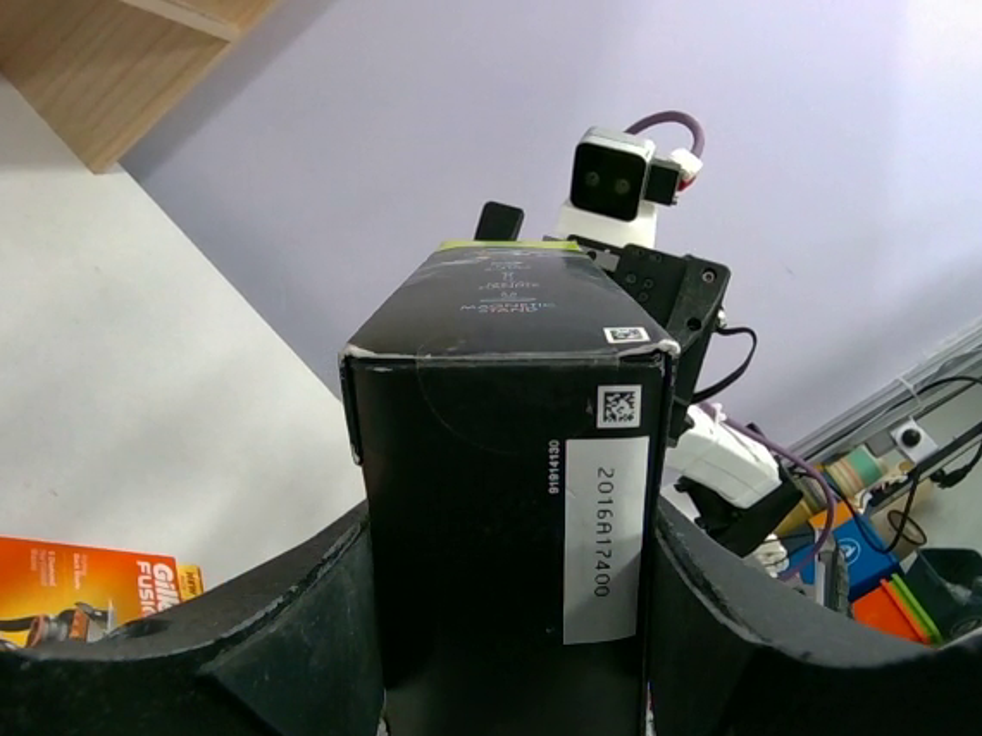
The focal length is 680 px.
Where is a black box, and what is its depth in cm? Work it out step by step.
Pixel: (507, 380)
Opposite edges: (371, 520), (648, 520)
Apparent span = 648 - 371 = 277 px
Real span ≈ 4.6 cm
Depth = focal length · real span / apparent span = 680 · 4.6 / 277 = 11.3 cm
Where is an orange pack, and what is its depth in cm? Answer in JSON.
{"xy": [62, 593], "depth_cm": 38.3}
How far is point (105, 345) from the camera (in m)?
0.563
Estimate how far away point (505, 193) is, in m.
0.817
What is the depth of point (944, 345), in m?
0.879
